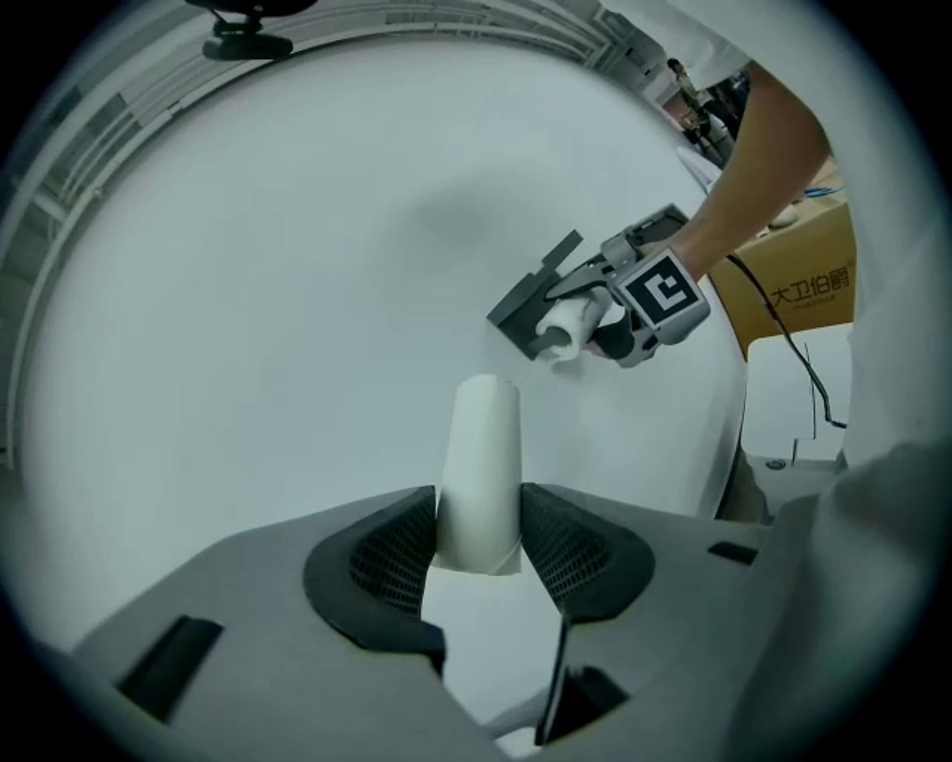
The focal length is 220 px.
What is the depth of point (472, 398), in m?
0.113
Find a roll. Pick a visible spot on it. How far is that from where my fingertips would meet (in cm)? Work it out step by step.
Where the fingertips would meet: at (492, 481), depth ≈ 11.0 cm
Roll: at (481, 490), depth ≈ 9.3 cm
Forward = object depth - fingertip depth = 9.3 - 11.0 = -1.7 cm
Right of the fingertips ≈ -0.6 cm
Down from the fingertips ≈ -0.4 cm
Total distance = √(forward² + right² + down²) = √((-1.7)² + (-0.6)² + (-0.4)²) = 1.8 cm
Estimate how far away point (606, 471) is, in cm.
37.2
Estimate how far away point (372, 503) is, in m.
0.068
